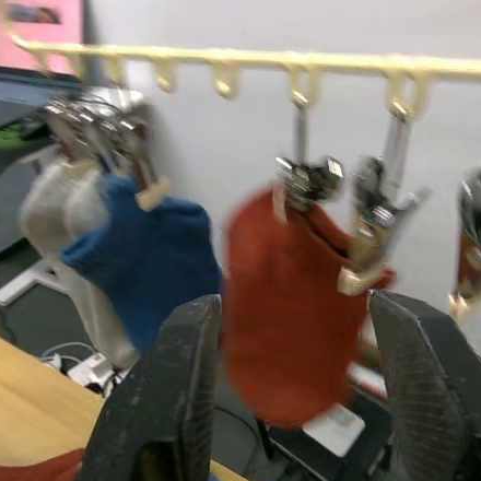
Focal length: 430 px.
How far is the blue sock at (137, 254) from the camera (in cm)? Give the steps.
True size ≈ 7.8 cm
Endpoints: (99, 287), (198, 205)
Apparent size = √((198 - 99)² + (287 - 205)²) = 129 px
Distance = focal length × true size / apparent size = 430 × 7.8 / 129 = 26.0 cm
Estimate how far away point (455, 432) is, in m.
0.06
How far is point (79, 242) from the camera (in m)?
0.24
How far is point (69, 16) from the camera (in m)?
0.98
